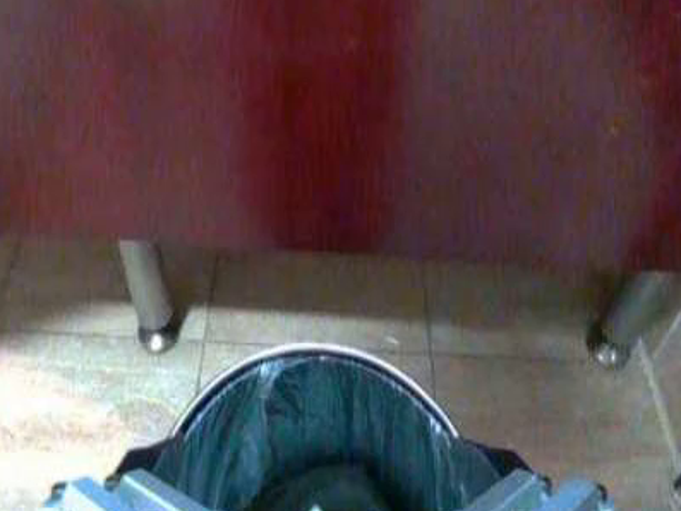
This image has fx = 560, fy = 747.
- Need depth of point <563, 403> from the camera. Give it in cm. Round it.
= 69
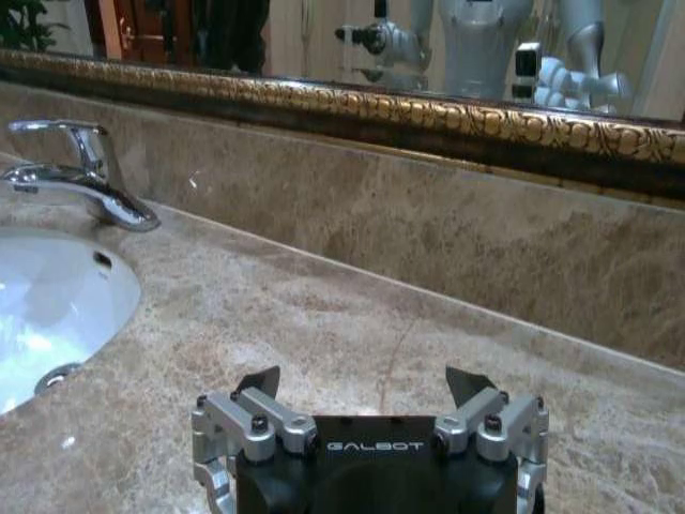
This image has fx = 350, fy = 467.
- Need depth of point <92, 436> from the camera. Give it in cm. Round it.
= 27
